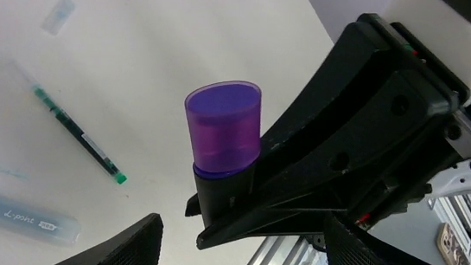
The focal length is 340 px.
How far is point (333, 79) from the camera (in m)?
0.150
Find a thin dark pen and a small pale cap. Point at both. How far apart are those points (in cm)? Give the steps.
Thin dark pen: at (79, 135), depth ≈ 31.7 cm
Small pale cap: at (58, 15), depth ≈ 33.0 cm
Difference across the image ≈ 12.3 cm
Depth difference = 33.0 - 31.7 = 1.3 cm
Distance = √(difference across the image² + depth difference²) = √(12.3² + 1.3²) = 12.4 cm
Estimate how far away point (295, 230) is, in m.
0.193
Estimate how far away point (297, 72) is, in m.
0.551
